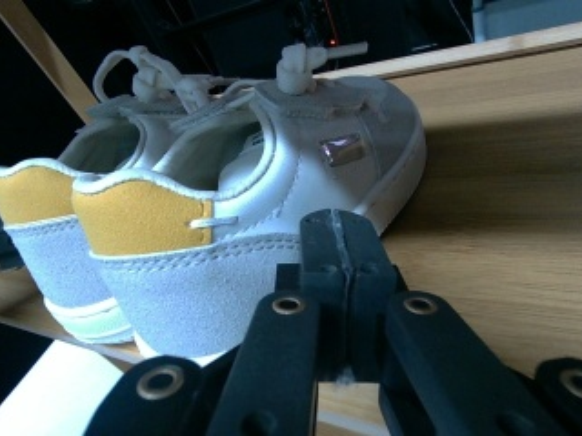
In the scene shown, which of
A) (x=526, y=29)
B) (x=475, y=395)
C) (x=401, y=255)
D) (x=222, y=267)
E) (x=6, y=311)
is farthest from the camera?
(x=526, y=29)

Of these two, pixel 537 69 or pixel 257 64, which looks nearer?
pixel 537 69

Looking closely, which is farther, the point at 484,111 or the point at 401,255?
the point at 484,111

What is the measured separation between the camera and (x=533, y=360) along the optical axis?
98 millimetres

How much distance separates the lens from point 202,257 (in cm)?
10.3

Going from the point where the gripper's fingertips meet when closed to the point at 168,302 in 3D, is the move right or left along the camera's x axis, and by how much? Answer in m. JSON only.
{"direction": "left", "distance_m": 0.048}

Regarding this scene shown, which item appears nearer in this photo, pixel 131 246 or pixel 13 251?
pixel 131 246

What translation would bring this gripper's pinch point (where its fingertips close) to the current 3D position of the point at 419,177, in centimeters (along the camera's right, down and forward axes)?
(4.3, -2.3, 5.0)

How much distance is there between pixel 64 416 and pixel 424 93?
0.435 metres

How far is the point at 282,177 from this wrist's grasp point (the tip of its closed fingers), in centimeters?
2.4

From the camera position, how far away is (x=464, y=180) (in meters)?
0.159

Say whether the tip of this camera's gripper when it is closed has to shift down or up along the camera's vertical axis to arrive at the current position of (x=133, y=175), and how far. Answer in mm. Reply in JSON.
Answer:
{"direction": "up", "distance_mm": 18}

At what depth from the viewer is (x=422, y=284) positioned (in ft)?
0.422

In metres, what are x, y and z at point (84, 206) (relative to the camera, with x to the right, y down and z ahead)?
(-0.060, -0.003, 0.115)

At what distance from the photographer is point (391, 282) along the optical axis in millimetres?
72

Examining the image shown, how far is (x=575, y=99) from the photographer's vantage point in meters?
0.171

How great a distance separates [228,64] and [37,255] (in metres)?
1.500

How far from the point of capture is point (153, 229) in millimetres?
115

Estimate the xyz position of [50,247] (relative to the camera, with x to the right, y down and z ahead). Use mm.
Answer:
(-88, 11, 144)

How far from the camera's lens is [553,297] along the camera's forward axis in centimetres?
11.0

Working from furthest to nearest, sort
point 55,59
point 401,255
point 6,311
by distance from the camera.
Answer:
point 55,59
point 6,311
point 401,255

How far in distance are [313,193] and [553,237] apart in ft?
0.263

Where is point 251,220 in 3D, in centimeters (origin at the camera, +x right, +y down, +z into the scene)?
(-1.0, 0.1, 10.0)

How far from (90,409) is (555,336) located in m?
0.418

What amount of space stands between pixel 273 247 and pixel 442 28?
6.940ft

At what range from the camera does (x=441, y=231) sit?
0.143 m

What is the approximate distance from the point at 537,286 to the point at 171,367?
106mm
